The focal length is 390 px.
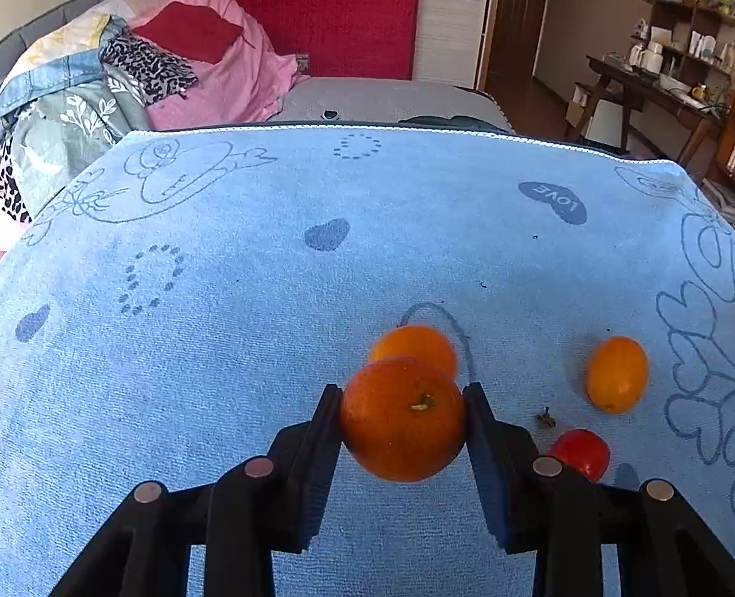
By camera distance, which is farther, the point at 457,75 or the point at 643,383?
the point at 457,75

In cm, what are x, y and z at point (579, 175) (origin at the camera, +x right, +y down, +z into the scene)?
(23.4, -13.9, 36.7)

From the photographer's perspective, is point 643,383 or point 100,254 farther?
point 100,254

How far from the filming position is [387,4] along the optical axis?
2.18 meters

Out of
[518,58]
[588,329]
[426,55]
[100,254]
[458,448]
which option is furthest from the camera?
[518,58]

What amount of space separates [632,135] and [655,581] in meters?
2.98

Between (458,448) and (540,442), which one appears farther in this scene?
(540,442)

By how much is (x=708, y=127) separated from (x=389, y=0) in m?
2.24

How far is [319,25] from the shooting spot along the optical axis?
230.7cm

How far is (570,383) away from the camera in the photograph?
18.6cm

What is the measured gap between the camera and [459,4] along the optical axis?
2.38m

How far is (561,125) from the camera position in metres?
2.79

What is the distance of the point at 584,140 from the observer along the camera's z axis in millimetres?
2329

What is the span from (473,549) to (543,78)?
5.26 metres

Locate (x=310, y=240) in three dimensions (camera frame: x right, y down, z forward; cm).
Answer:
(-4.0, -4.0, 26.5)

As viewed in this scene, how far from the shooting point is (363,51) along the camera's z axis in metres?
2.44

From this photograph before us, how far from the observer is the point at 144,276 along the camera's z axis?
236 mm

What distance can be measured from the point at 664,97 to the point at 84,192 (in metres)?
1.99

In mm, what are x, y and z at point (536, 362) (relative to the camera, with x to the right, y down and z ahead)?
(93, 36, 197)

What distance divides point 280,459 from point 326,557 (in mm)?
79

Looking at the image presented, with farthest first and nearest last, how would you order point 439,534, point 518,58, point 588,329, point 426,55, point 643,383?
1. point 518,58
2. point 426,55
3. point 588,329
4. point 643,383
5. point 439,534

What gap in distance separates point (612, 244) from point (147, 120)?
1.03 meters

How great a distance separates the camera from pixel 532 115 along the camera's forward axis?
292.5cm
